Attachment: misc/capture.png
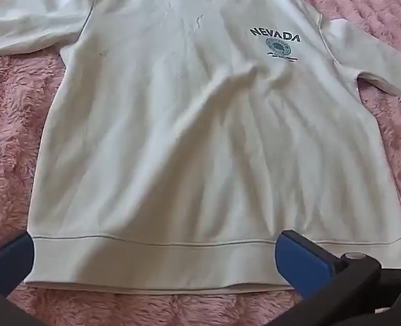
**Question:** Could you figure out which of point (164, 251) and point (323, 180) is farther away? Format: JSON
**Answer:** {"value": "point (323, 180)"}

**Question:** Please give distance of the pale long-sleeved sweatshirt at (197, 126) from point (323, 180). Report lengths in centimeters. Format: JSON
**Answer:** {"value_cm": 16.8}

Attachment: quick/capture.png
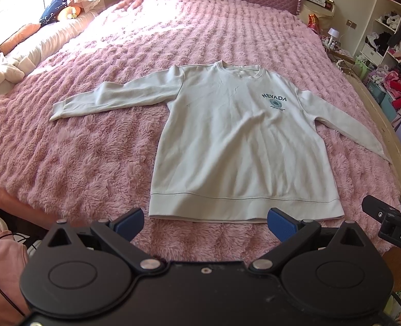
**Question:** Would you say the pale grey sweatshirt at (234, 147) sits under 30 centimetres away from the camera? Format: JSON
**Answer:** {"value": false}

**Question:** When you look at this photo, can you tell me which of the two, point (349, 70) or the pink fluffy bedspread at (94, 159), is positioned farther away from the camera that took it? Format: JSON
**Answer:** {"value": "point (349, 70)"}

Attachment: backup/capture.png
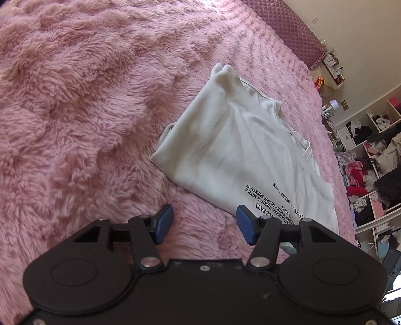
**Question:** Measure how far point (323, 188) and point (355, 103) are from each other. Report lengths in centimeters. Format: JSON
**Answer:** {"value_cm": 256.7}

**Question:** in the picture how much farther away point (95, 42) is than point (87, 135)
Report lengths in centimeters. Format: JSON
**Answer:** {"value_cm": 3.2}

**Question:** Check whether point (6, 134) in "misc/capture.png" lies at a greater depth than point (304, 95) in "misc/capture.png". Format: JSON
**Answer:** {"value": false}

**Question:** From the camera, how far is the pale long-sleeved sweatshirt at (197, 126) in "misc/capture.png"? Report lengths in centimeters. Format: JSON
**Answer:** {"value_cm": 43.5}

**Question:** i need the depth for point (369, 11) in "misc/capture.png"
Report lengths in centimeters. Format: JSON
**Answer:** {"value_cm": 75.3}

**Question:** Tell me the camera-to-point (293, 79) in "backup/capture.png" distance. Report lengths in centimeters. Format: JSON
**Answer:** {"value_cm": 122.8}

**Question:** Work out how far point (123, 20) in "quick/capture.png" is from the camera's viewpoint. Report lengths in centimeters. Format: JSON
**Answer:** {"value_cm": 112.0}

